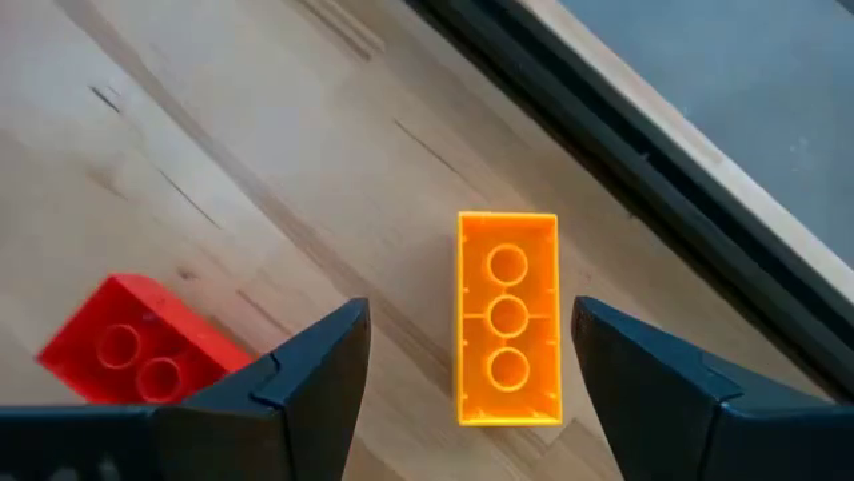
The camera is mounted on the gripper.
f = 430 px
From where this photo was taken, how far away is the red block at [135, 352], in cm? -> about 12.7cm
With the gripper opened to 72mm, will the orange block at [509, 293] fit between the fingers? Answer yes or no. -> yes
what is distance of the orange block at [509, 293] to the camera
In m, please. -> about 0.135m
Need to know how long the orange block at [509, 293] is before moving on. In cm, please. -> about 6.3cm
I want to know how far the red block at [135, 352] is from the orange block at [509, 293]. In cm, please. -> about 11.3cm
